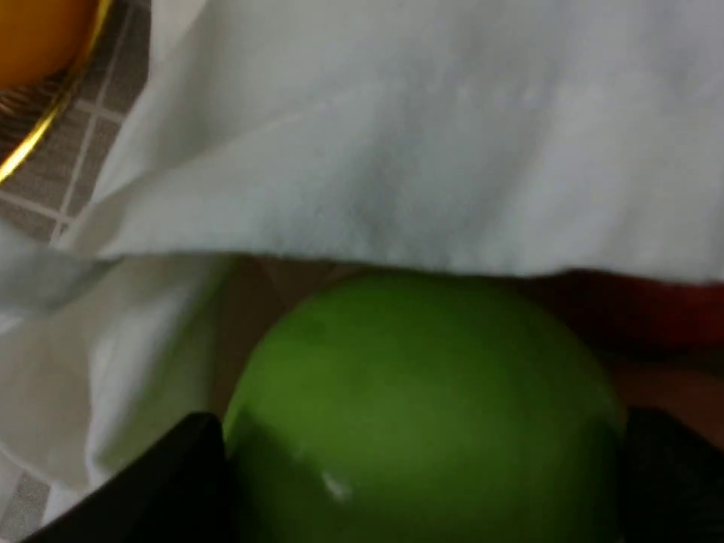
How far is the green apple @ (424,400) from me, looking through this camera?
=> 9.6 centimeters
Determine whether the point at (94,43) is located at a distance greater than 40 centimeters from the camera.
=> No
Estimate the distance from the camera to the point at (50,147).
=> 23.7 centimeters
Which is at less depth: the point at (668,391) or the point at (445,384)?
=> The point at (445,384)
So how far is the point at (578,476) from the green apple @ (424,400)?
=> 2.6 centimeters
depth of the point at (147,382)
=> 11.8 centimeters
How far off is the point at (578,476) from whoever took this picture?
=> 9.9 centimeters
